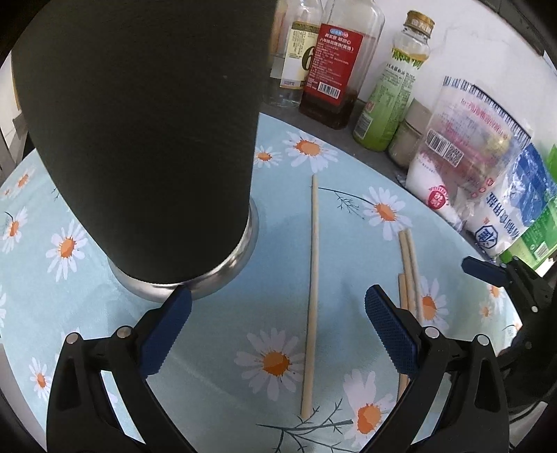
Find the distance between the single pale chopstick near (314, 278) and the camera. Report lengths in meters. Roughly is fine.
0.14 meters

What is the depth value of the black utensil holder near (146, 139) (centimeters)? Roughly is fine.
4 centimeters

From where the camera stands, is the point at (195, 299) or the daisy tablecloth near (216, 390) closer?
the daisy tablecloth near (216, 390)

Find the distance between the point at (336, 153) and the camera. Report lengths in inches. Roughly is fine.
9 inches

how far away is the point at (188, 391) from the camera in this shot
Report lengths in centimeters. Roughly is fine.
8 centimeters

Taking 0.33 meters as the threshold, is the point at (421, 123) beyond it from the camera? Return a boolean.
false

